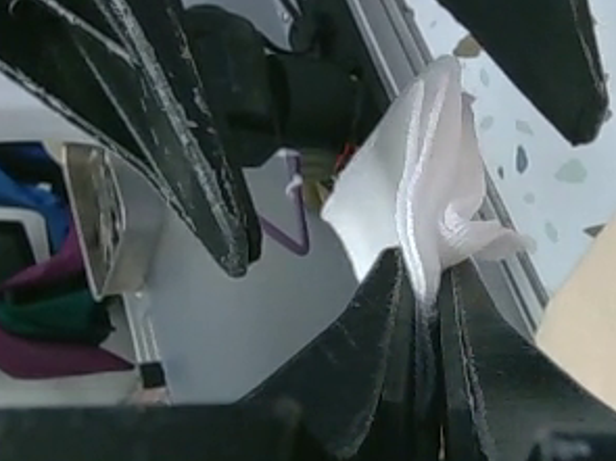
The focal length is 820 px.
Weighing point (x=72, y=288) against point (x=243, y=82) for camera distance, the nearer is point (x=243, y=82).
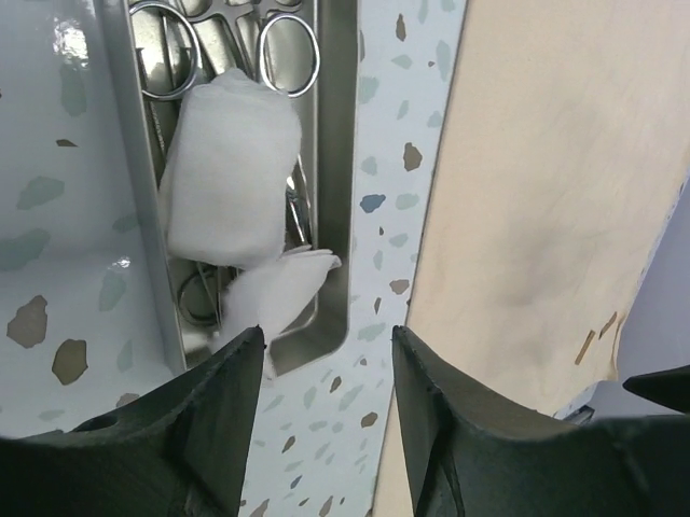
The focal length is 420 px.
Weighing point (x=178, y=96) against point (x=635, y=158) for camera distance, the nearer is point (x=178, y=96).
